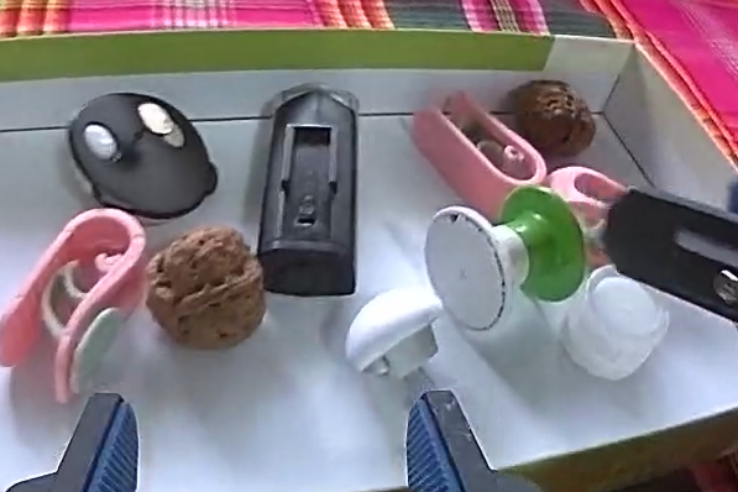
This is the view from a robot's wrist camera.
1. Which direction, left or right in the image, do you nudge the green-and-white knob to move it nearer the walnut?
Left
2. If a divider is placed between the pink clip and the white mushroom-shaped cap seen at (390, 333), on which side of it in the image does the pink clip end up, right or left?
Left
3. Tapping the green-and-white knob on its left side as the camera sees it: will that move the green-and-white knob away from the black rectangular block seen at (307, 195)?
Yes
